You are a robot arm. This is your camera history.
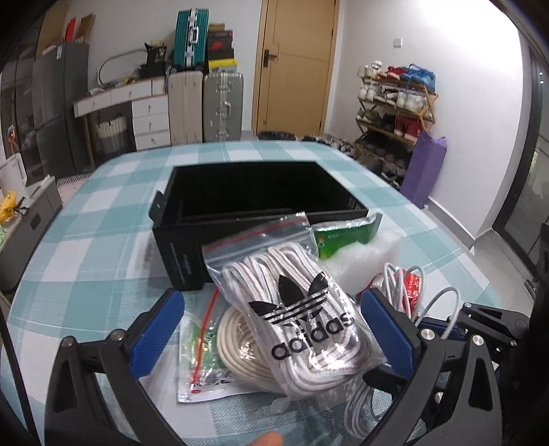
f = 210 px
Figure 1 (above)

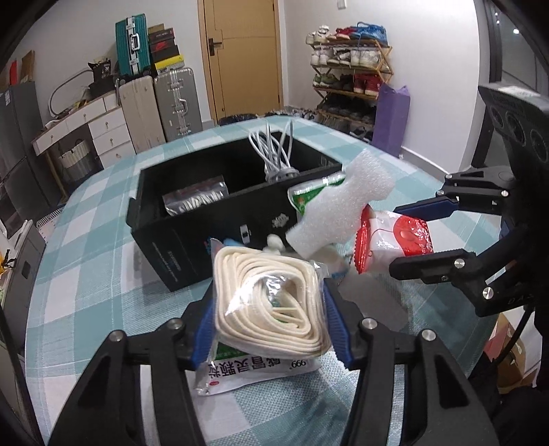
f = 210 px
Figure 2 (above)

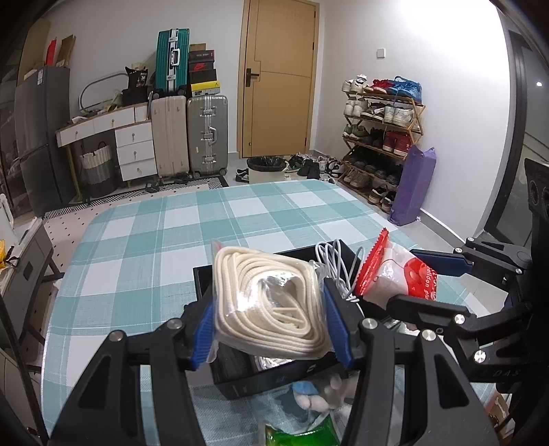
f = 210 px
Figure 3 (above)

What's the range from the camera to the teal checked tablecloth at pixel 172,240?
34.6 centimetres
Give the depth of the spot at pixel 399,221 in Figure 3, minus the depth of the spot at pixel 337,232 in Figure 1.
112.2 centimetres
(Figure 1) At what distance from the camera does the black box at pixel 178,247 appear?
14.2 centimetres
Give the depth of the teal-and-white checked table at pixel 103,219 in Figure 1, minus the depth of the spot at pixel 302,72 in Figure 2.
-161.7 centimetres
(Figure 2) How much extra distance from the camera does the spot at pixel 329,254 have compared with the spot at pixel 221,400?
5.2 centimetres
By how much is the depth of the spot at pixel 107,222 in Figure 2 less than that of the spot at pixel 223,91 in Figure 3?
156.1 centimetres
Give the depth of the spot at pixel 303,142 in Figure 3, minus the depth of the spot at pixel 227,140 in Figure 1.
74.6 centimetres
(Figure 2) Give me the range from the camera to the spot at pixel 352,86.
121.9 centimetres
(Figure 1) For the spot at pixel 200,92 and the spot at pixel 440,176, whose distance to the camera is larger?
The spot at pixel 200,92
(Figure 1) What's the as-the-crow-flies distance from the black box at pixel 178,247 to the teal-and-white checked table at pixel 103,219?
21.0 centimetres
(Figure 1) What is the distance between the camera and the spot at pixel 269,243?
13.9 centimetres
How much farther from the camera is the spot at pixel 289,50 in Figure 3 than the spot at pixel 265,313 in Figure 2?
164.6 centimetres
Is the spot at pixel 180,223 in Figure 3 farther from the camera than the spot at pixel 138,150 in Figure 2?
No
